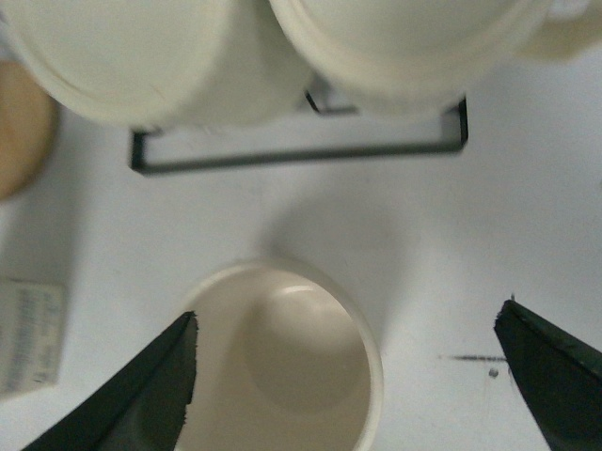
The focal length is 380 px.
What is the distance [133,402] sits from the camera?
68mm

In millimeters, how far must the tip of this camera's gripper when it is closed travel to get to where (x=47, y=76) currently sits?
106

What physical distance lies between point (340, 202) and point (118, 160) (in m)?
0.168

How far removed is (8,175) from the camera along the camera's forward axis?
11.15 inches

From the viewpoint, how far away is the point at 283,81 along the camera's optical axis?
13.0 centimetres

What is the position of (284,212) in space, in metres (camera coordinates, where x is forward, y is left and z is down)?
(0.240, 0.011, -0.011)

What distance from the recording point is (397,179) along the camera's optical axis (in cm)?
22.9

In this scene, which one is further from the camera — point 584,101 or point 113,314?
point 113,314

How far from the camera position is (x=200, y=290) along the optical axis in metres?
0.152

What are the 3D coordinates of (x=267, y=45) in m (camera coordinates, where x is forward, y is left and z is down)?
(0.107, 0.010, -0.053)

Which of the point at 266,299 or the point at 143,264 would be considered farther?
the point at 143,264

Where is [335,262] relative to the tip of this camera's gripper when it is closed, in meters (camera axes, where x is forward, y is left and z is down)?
(0.128, -0.013, -0.003)

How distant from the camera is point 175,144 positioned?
26.0 centimetres

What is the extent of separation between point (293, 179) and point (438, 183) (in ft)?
0.295

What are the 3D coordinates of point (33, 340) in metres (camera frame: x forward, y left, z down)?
(0.244, 0.176, 0.073)

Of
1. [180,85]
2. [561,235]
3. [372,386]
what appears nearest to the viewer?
[180,85]

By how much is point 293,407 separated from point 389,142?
169 mm

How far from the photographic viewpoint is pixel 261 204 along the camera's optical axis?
0.244 m

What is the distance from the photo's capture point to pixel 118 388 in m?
0.071

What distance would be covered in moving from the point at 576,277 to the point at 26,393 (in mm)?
337

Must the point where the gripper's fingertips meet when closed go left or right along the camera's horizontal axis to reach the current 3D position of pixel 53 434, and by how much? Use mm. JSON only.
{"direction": "left", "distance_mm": 49}

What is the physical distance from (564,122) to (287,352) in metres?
0.211

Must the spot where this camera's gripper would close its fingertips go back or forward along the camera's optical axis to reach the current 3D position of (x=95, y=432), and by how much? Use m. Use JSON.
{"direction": "back", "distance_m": 0.039}

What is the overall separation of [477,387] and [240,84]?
0.641 feet

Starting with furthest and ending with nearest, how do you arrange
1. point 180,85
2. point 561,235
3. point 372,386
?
1. point 561,235
2. point 372,386
3. point 180,85

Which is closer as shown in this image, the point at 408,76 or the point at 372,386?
the point at 408,76

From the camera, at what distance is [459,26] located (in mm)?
80
